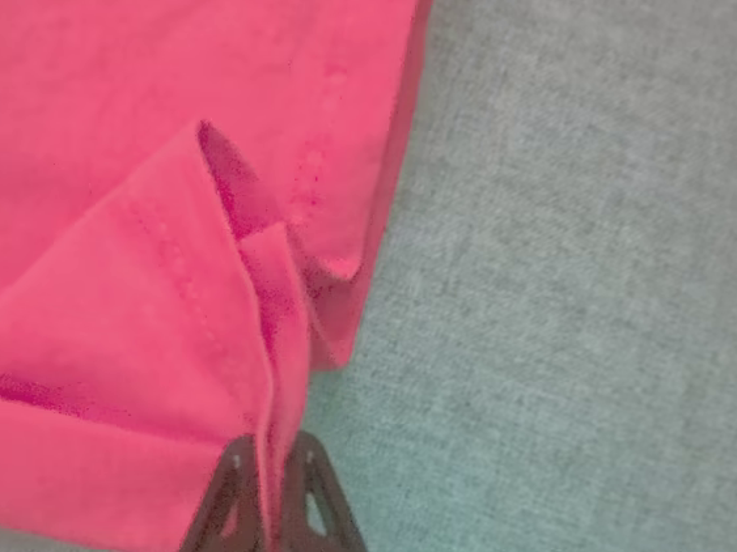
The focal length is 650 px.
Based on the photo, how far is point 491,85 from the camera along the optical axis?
16.0 cm

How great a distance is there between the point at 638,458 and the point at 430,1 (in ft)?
0.355

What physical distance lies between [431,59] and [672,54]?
5.6 centimetres

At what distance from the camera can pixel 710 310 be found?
15.7 cm

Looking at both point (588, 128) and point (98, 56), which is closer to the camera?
point (98, 56)

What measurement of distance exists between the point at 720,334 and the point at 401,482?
0.079 meters

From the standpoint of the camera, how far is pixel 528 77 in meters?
0.162

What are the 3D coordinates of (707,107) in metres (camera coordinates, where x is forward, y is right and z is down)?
(0.168, 0.076, -0.037)

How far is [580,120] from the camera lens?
0.162 meters

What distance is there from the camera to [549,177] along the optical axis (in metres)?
0.158

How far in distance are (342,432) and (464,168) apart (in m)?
0.064

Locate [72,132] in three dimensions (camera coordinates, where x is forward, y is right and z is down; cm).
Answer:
(13.7, -6.3, -3.1)

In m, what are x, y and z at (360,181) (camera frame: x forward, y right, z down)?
(0.140, -0.002, -0.019)

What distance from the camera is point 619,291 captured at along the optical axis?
0.155 metres

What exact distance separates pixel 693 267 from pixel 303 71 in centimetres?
9.6

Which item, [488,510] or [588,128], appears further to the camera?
[588,128]

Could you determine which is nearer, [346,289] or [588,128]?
[346,289]

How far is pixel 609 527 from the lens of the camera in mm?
144

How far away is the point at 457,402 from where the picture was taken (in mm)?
143

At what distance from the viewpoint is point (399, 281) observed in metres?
0.147

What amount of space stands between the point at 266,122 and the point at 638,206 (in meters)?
0.085
